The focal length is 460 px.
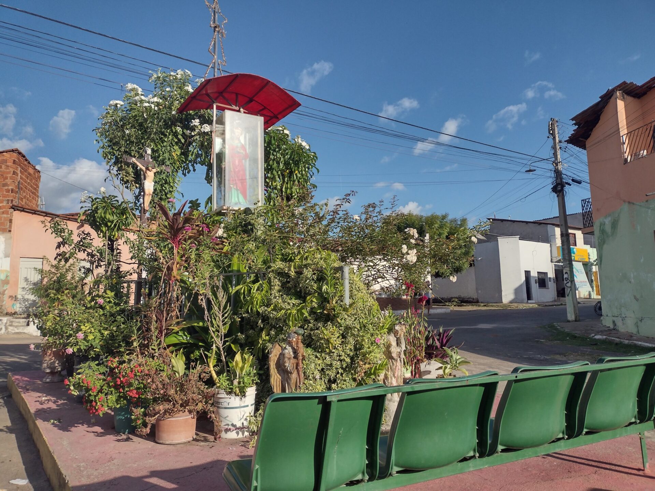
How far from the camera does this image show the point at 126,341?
551 cm

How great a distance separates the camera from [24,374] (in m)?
8.12

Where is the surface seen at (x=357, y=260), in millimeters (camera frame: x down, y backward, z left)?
(222, -6730, -441)

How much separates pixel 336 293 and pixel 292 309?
47cm

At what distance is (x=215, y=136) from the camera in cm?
841

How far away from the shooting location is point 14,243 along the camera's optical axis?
17.0 m

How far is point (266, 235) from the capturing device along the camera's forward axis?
19.6ft

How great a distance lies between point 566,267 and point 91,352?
57.3 ft

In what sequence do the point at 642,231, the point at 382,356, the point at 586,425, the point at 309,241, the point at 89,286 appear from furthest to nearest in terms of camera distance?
the point at 642,231 > the point at 89,286 > the point at 309,241 > the point at 382,356 > the point at 586,425

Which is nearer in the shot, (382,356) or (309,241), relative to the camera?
(382,356)

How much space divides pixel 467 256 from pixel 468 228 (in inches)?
38.7

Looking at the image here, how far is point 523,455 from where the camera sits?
9.91 feet

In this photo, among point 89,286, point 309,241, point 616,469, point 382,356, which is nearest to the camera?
point 616,469

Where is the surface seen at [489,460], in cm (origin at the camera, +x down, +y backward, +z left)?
(136, -292, -102)

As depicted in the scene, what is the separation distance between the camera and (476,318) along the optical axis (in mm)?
19844

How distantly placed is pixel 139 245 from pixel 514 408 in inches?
187

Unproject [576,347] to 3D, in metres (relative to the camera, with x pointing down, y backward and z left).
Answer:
(2.52, -11.33, -6.13)

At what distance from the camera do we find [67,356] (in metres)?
7.27

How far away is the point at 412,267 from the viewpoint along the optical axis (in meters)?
6.82

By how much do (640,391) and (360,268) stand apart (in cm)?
328

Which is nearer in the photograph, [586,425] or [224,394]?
[586,425]

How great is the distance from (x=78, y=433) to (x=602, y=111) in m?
15.6
